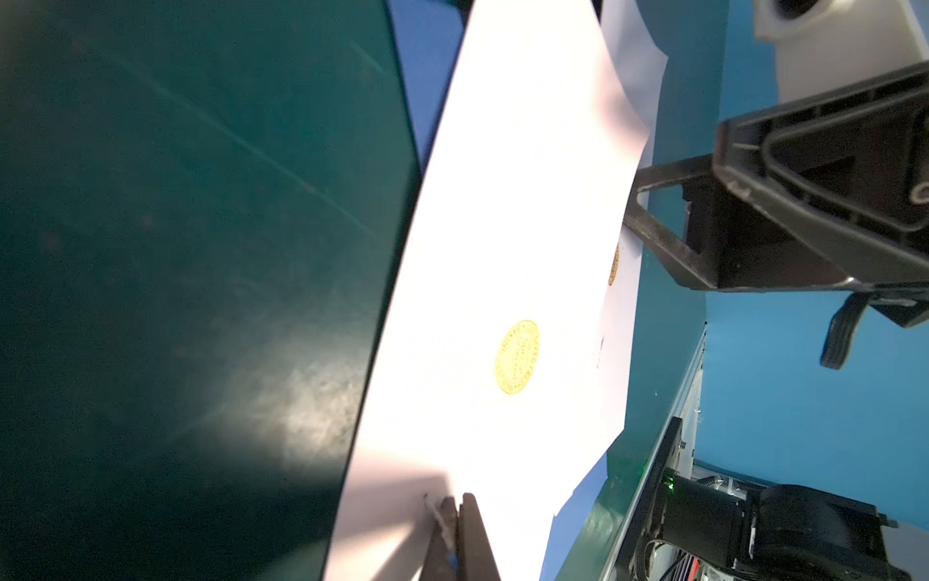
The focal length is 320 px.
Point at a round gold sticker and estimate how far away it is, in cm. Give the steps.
Location: (517, 356)
Edge pixels: (505, 392), (529, 320)
Size in the image = √((529 − 505)² + (392 − 320)²) = 76 px
Actual size ≈ 2.5 cm
Depth = focal length × actual size / size in the image = 320 × 2.5 / 76 = 10.5 cm
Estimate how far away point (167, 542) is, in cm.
5.0
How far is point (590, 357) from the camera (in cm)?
16.5
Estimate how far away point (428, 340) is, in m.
0.084
